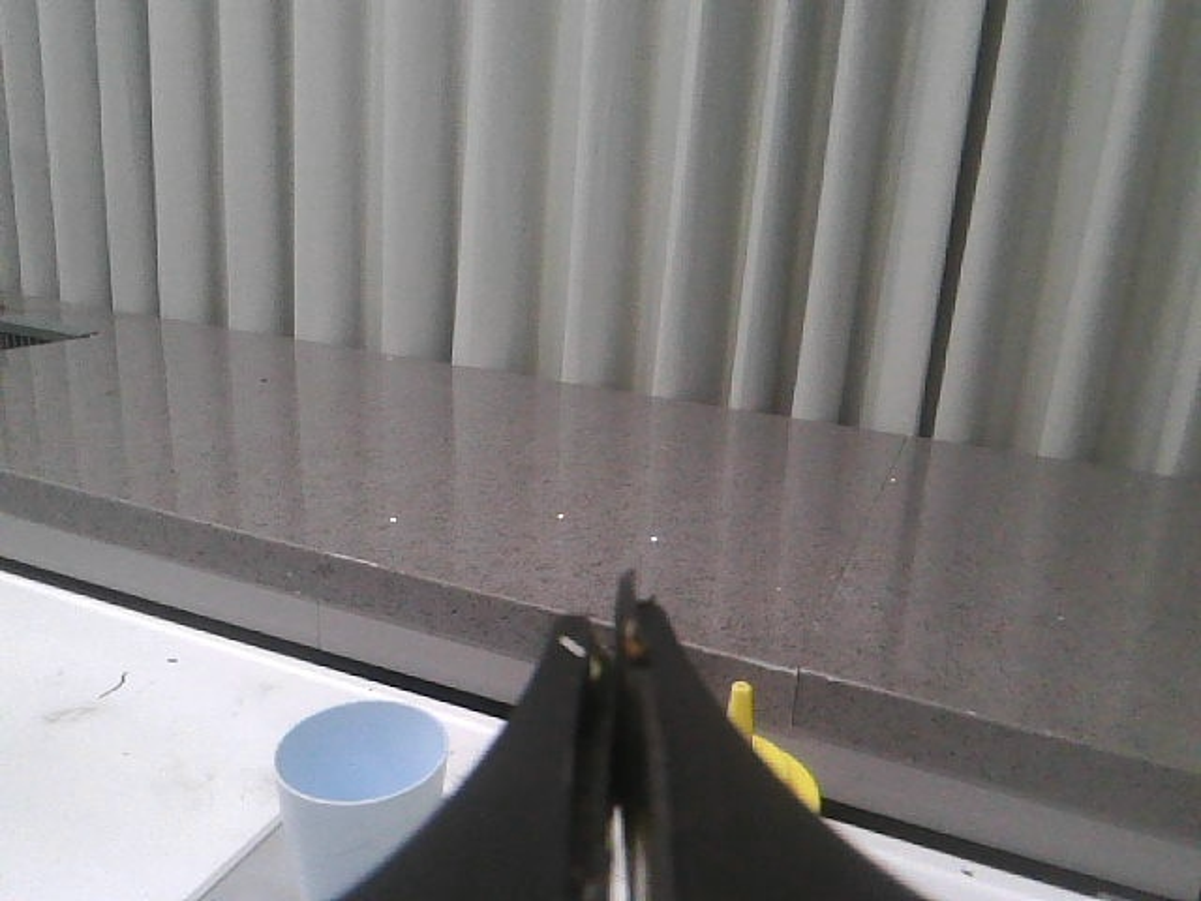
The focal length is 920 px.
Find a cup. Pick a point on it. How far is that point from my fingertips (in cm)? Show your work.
Where the fingertips would meet: at (618, 682), depth ≈ 11.7 cm
Cup: at (361, 768), depth ≈ 43.5 cm
Forward = object depth − fingertip depth = 43.5 − 11.7 = 31.8 cm
Right of the fingertips ≈ -11.2 cm
Down from the fingertips ≈ 12.7 cm
Straight-line distance = √(forward² + right² + down²) = √(31.8² + (-11.2)² + 12.7²) = 36.0 cm
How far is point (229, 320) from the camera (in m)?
1.51
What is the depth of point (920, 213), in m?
1.04
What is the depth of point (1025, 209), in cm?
101.6
